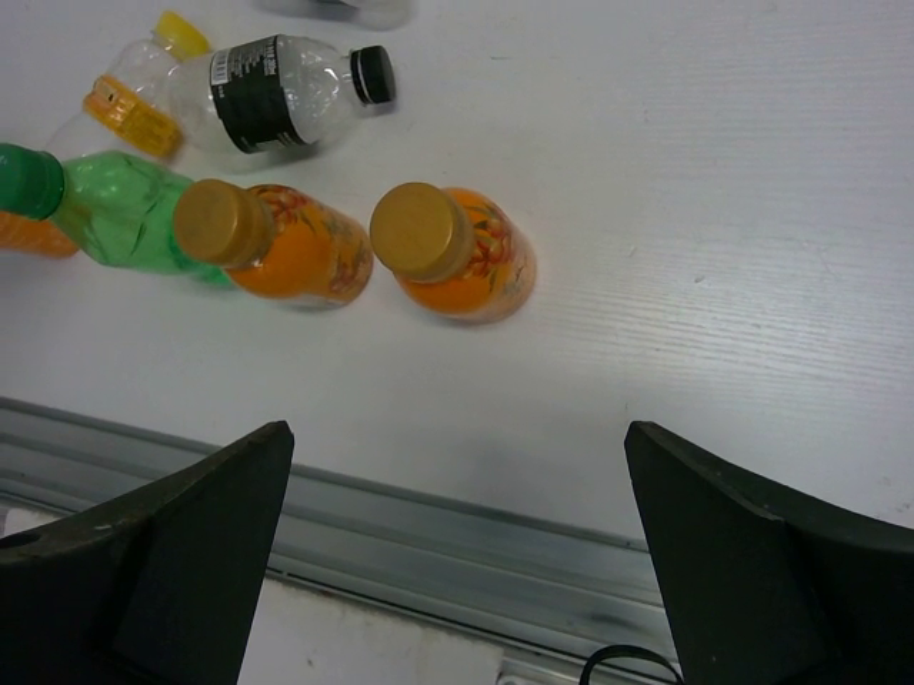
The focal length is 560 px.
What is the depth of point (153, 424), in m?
0.409
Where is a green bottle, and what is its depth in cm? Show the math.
Pixel: (112, 200)
Endpoints: (105, 265), (123, 154)
Apparent size = √((123 − 105)² + (265 − 154)²) = 112 px
True size ≈ 5.8 cm
Depth = focal length × true size / apparent size = 560 × 5.8 / 112 = 29.0 cm
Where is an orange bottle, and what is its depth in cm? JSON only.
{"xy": [452, 249], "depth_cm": 22.6}
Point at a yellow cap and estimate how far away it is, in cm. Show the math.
Pixel: (223, 227)
Endpoints: (210, 263), (236, 186)
Apparent size = √((236 − 210)² + (263 − 186)²) = 81 px
True size ≈ 3.8 cm
Depth = focal length × true size / apparent size = 560 × 3.8 / 81 = 26.3 cm
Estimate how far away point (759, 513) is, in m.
0.082
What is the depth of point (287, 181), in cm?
38.0
